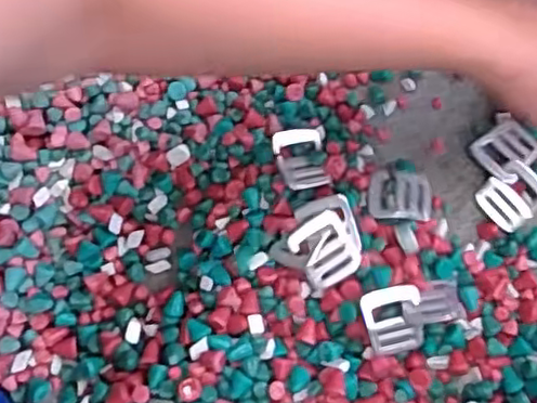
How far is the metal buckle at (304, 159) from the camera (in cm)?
49.0
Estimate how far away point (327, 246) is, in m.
0.456
